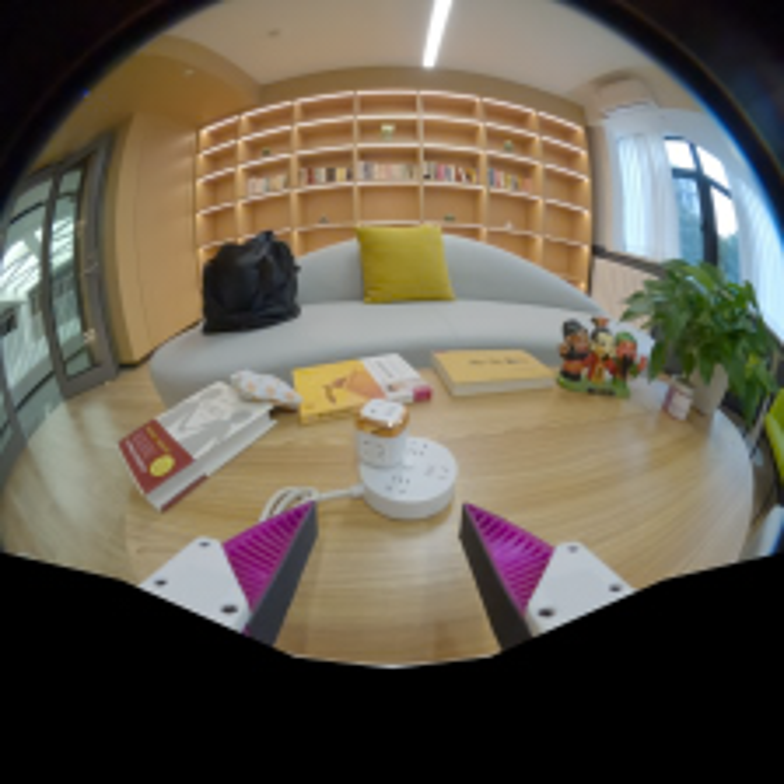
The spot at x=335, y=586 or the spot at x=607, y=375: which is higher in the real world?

spot at x=607, y=375

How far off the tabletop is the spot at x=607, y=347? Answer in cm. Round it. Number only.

9

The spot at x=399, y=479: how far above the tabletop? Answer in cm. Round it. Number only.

3

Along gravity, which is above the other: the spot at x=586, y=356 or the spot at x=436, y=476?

spot at x=586, y=356

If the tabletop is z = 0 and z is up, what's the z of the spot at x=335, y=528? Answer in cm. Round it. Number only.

0

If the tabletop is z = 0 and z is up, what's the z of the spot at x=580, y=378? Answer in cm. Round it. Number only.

2

